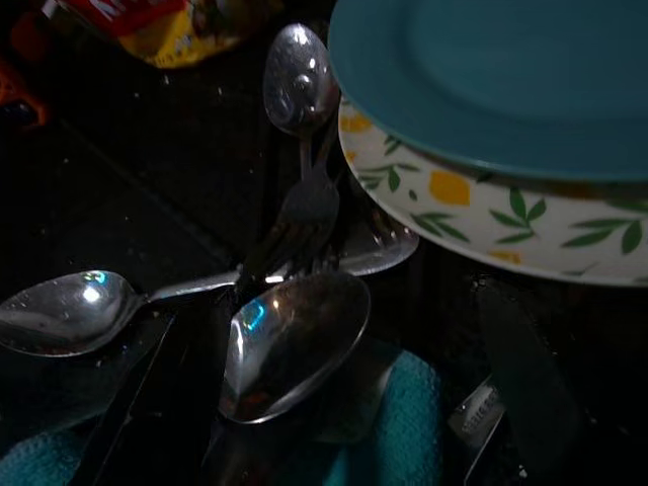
- For the spot at pixel x=52, y=229 and the spot at pixel x=459, y=397, whose distance to the camera is larger?
- The spot at pixel x=52, y=229.
- For the spot at pixel x=176, y=222 and the spot at pixel x=427, y=399, whose distance to the camera is larger?
- The spot at pixel x=176, y=222.
- For the spot at pixel x=406, y=22 and the spot at pixel x=589, y=262, whose distance to the camera is larger?
- The spot at pixel x=406, y=22.
- The spot at pixel x=459, y=397 is how far from the spot at pixel x=52, y=229? Give it in mm.
- Around 239 millimetres.
- How far is the spot at pixel x=236, y=233 from me, looking through this camera? Give it in mm.
- Around 190 millimetres.
